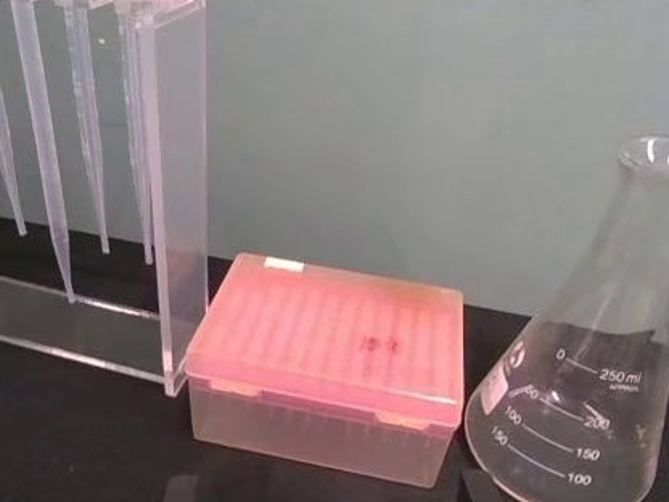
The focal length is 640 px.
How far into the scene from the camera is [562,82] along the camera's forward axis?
605 mm

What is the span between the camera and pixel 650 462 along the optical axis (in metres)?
0.266

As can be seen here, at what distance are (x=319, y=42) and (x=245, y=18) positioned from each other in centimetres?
7.4

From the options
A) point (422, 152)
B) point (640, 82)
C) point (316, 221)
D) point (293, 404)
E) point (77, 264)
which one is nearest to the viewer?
point (293, 404)

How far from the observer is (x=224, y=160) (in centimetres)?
69.5

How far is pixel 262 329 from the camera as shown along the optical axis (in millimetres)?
276

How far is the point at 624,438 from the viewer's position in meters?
0.251

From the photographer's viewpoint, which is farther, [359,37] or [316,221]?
[316,221]

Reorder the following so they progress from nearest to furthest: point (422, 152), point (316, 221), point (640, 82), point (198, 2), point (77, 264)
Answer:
point (198, 2)
point (77, 264)
point (640, 82)
point (422, 152)
point (316, 221)

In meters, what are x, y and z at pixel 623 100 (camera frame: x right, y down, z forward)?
(0.260, -0.135, 0.605)

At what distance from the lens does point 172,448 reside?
27.7 cm

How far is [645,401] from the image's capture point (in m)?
0.247

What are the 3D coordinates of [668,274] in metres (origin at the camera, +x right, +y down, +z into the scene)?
(0.116, 0.009, 0.231)

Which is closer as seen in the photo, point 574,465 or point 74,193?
point 574,465

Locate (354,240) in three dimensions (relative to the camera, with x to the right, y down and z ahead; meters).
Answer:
(0.022, -0.011, 0.725)

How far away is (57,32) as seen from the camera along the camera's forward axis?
64.9 centimetres

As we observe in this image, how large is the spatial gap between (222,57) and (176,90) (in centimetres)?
42.0

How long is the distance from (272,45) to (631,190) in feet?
1.526

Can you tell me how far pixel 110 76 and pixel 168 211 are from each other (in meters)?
0.477

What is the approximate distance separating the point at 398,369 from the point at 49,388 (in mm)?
172

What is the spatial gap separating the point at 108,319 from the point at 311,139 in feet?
1.227

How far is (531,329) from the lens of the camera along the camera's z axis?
0.887 ft

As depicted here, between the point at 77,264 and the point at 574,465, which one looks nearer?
the point at 574,465
